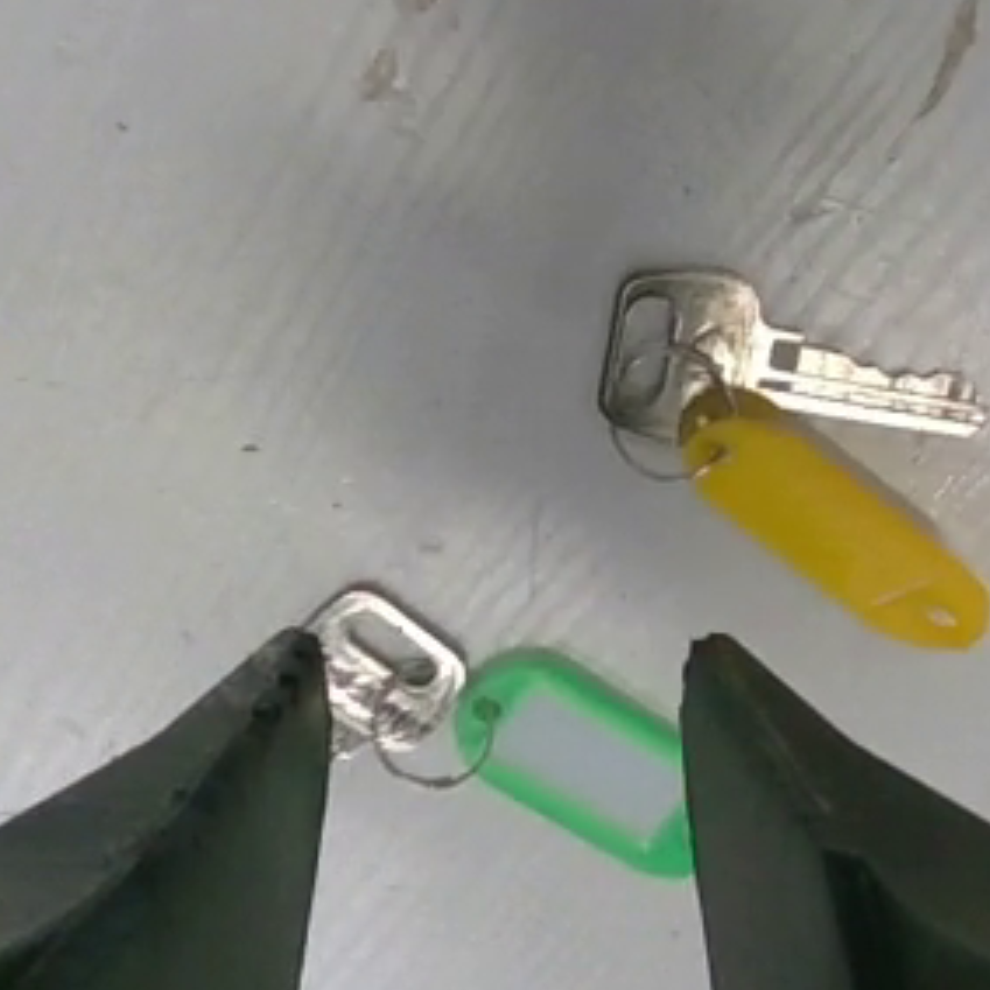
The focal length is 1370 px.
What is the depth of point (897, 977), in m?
0.07
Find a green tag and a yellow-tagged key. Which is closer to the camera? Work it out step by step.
Green tag: pixel (589, 757), depth ≈ 20.8 cm
Yellow-tagged key: pixel (767, 474), depth ≈ 18.2 cm
Comparison: 18.2 < 20.8
Closer: yellow-tagged key
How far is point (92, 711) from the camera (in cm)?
21.1
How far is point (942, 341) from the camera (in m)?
0.18
